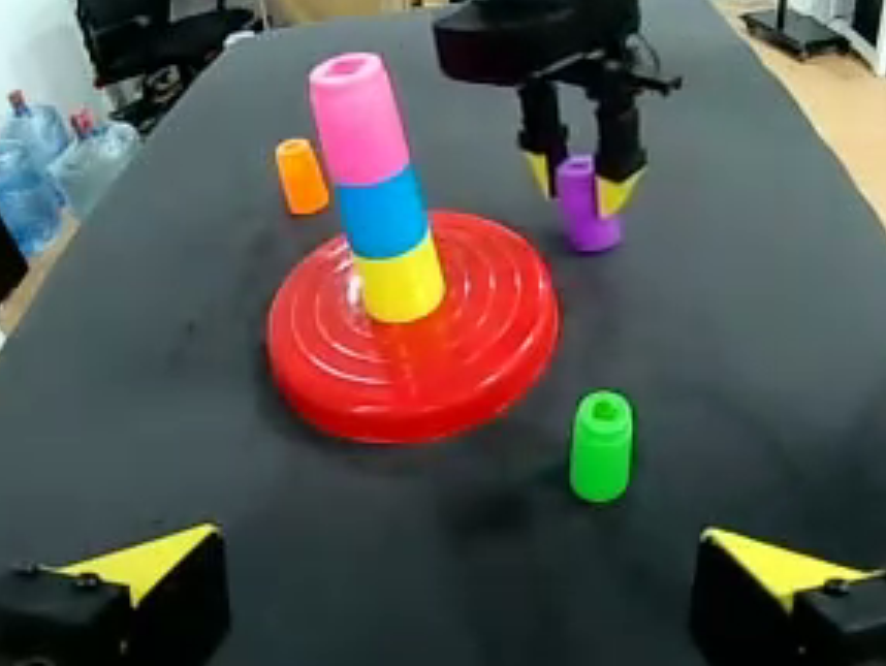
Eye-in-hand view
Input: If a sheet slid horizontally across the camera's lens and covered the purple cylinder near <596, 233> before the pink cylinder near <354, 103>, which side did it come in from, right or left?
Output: right
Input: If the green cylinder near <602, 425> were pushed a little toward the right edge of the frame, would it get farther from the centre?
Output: yes
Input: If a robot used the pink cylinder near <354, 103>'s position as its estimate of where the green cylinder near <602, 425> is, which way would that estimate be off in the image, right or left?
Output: left
